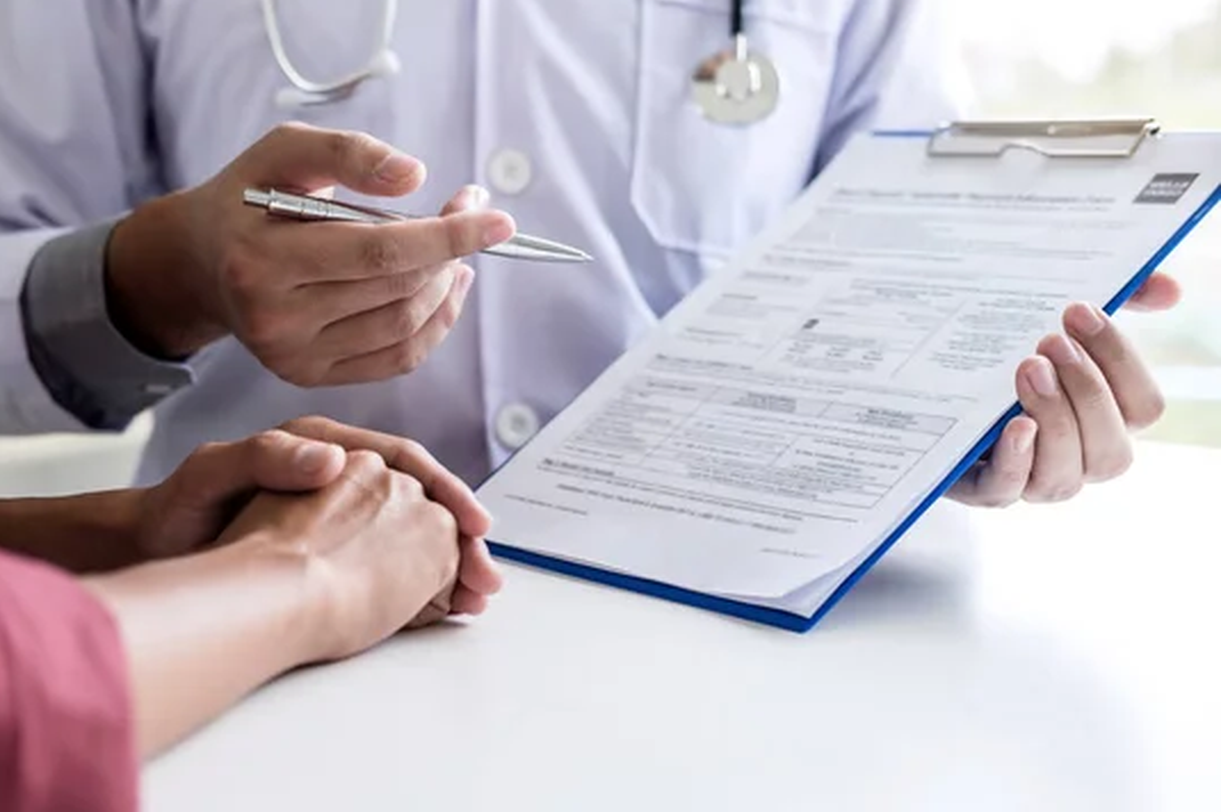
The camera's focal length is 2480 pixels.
<question>Along the viewing direction, how far away is the silver pen? (Unit: millimeters) No need to be exact.</question>
<answer>In camera coordinates, the silver pen has a depth of 983 millimeters.</answer>
<question>What is the depth value of the clipboard metal clip at pixel 1044,137? (Unit: millimeters) No need to be exact.</question>
<answer>The clipboard metal clip at pixel 1044,137 appears at a camera distance of 1066 millimeters.</answer>
<question>How much length does the silver pen have? (Unit: millimeters) No need to be exact.</question>
<answer>The object referred to as the silver pen is roughly 139 millimeters long.</answer>
<question>Along its longest axis, how long is the clipboard metal clip at pixel 1044,137? (Unit: millimeters) No need to be exact.</question>
<answer>A ruler laid along the clipboard metal clip at pixel 1044,137 would read about 99 millimeters.</answer>
<question>Could you tell me the width of the stethoscope chest piece? (Unit: millimeters) No need to be exact.</question>
<answer>Edge to edge, the stethoscope chest piece spans 41 millimeters.</answer>
<question>Find the distance between the silver pen at pixel 389,215 and the stethoscope chest piece at pixel 736,85. (Unit: millimeters) No need to be exact.</question>
<answer>From the silver pen at pixel 389,215 to the stethoscope chest piece at pixel 736,85 it is 259 millimeters.</answer>
<question>Roughly how far is the clipboard metal clip at pixel 1044,137 from the lab coat pocket at pixel 701,151 in the actual scene? (Unit: millimeters) No need to be exact.</question>
<answer>Straight-line distance, the clipboard metal clip at pixel 1044,137 to the lab coat pocket at pixel 701,151: 181 millimeters.</answer>
